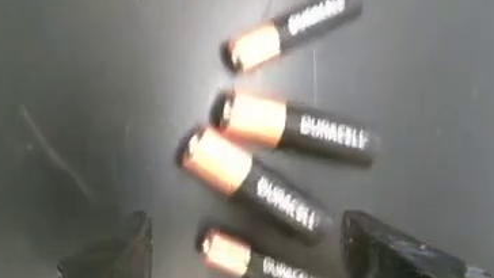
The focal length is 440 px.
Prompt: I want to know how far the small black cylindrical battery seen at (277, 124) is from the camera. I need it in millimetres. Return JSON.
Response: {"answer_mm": 134}

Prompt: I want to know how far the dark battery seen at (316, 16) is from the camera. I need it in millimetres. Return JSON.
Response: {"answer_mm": 136}

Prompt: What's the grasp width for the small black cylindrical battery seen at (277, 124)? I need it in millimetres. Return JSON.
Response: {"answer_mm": 14}

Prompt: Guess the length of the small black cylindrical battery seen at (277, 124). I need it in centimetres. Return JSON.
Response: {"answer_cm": 5.7}

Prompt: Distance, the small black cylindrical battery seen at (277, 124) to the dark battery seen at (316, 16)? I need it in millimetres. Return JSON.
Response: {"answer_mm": 36}

